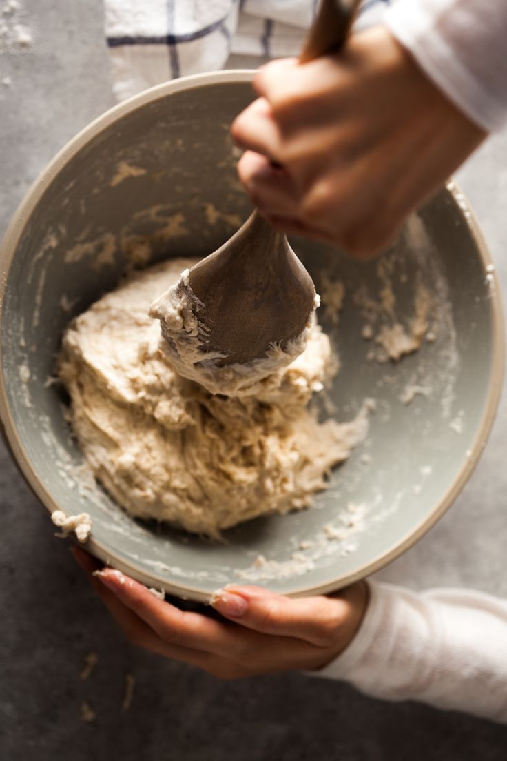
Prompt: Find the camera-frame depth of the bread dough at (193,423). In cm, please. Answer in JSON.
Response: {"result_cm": 60.2}

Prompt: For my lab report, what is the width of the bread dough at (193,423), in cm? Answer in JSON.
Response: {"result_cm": 16.5}

